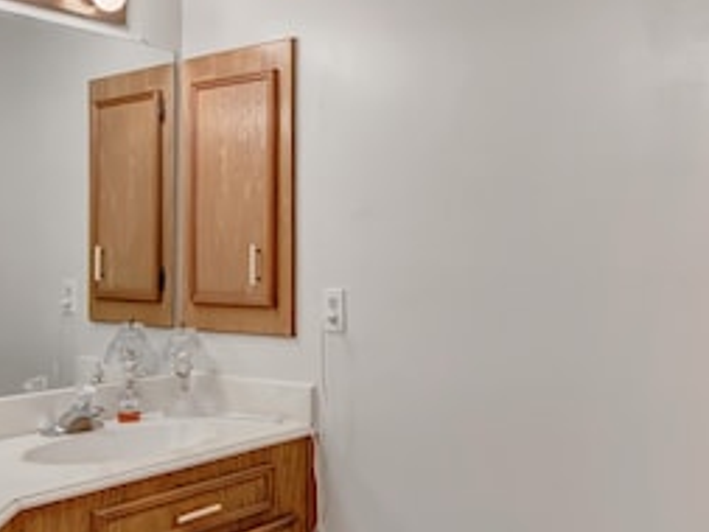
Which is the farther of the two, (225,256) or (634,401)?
(225,256)

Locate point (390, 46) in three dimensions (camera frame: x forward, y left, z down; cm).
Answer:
(227, -10, -57)

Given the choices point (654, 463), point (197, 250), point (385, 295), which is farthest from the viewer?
point (197, 250)

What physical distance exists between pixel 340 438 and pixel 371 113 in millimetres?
872

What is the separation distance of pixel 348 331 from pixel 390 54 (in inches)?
28.9

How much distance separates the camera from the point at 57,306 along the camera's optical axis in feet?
8.45

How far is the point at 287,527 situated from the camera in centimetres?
240

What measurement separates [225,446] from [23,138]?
104 centimetres

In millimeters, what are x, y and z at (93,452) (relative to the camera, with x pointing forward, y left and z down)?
(2393, 678, 486)

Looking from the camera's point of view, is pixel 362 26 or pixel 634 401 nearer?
pixel 634 401

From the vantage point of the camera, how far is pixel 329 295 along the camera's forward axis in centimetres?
242

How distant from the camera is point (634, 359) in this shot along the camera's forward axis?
1878 mm

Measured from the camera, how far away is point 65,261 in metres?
2.61

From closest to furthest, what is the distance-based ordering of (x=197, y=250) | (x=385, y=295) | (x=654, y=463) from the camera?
(x=654, y=463), (x=385, y=295), (x=197, y=250)

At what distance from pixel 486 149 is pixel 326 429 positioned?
893mm

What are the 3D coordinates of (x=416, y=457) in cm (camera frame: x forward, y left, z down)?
(226, -16, 48)

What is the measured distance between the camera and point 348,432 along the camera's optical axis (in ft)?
7.89

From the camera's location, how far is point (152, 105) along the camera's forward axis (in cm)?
273

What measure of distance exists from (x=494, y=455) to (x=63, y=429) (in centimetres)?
112

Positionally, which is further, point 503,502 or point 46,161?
point 46,161

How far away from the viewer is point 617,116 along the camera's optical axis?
1.89 m

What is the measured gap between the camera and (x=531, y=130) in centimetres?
202

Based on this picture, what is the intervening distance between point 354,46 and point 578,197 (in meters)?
0.77
